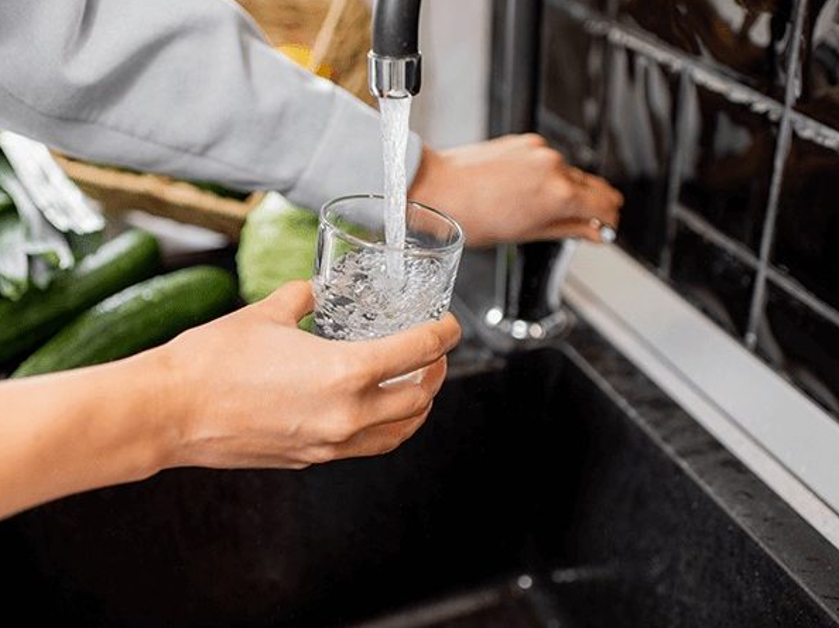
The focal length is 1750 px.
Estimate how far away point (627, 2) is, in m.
1.372
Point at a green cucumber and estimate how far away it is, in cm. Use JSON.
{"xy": [40, 312], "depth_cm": 136.1}
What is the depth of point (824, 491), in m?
1.183
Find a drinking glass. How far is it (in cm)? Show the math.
Location: (382, 268)
Opposite edges: (315, 299), (462, 232)
Size in the image = √((462 - 315)² + (299 - 232)²) = 162 px
Physical size ≈ 10.0 cm
Depth = focal length · physical size / size in the image = 1750 · 10.0 / 162 = 108.0 cm
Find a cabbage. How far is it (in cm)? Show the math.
Location: (276, 247)
Opposite edges: (249, 302), (294, 205)
Size in the image = √((294 - 249)² + (302 - 205)²) = 107 px
Physical size ≈ 8.5 cm
Depth = focal length · physical size / size in the image = 1750 · 8.5 / 107 = 139.0 cm
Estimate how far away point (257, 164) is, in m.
1.209
